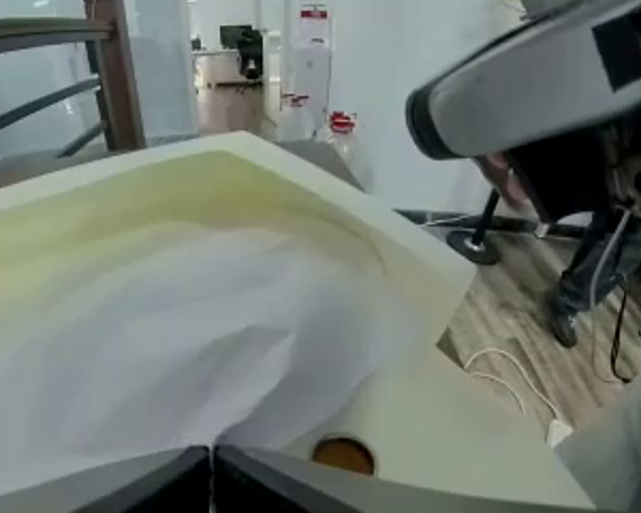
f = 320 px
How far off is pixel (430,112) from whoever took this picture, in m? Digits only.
0.10

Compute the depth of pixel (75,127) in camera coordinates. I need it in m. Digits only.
2.49

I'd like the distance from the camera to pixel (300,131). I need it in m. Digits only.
2.13

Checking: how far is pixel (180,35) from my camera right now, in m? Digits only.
2.55

